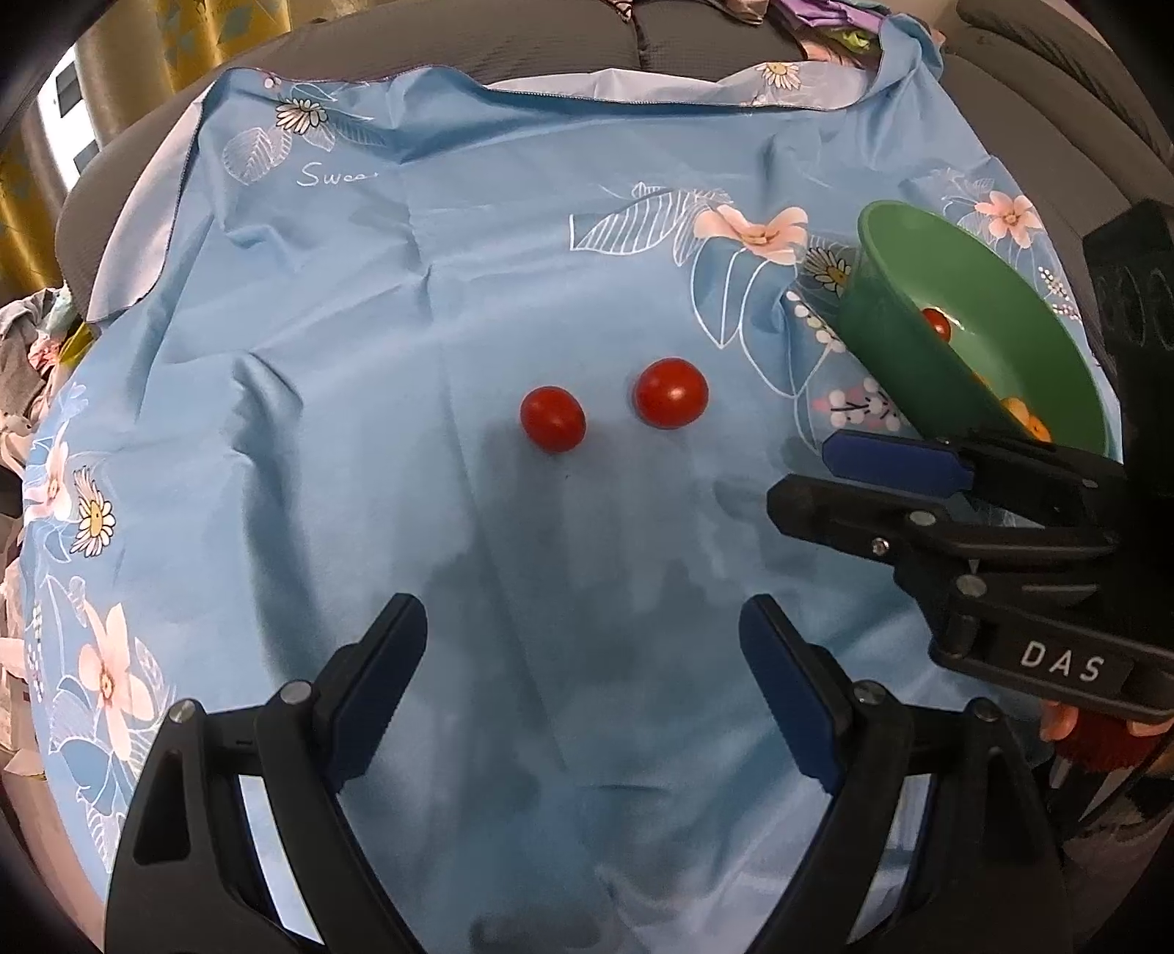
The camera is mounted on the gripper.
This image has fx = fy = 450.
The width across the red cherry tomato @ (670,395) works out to 3 centimeters.
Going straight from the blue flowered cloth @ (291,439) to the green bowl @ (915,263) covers 41 centimeters.
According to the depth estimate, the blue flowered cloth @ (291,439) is 19 centimeters from the camera.
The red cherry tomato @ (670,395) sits 19 centimeters from the camera.
